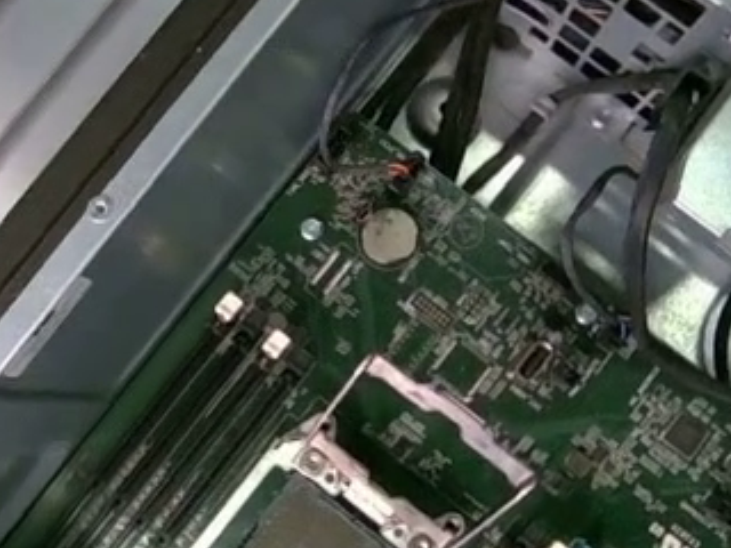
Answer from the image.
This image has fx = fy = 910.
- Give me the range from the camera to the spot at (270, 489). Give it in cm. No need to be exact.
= 31
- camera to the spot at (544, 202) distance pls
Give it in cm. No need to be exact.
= 34
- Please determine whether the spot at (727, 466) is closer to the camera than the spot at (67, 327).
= Nope.
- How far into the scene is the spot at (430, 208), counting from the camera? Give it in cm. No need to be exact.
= 33
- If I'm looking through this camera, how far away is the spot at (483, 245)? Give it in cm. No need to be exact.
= 33
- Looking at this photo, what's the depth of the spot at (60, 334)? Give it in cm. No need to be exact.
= 22
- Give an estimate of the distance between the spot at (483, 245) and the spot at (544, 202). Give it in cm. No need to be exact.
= 3
